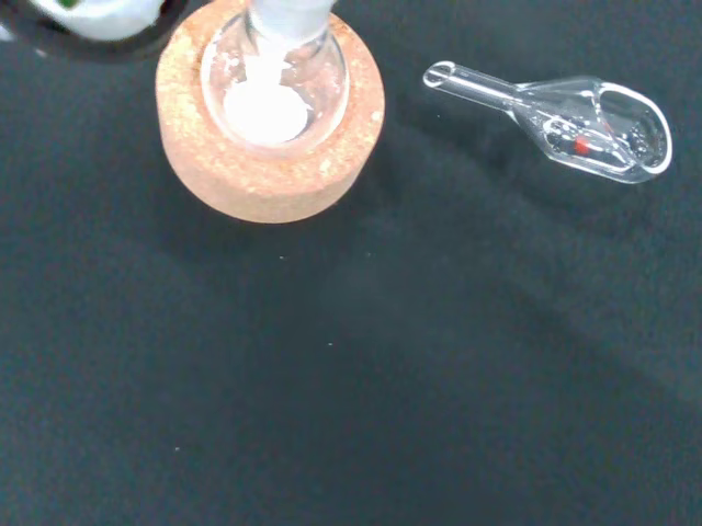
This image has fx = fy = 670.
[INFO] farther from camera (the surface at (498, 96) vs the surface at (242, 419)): the surface at (498, 96)
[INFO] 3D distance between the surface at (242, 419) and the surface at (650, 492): 0.155 m
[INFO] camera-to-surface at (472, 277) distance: 0.263 m
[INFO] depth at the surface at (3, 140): 0.237 m
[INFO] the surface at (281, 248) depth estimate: 0.249 m
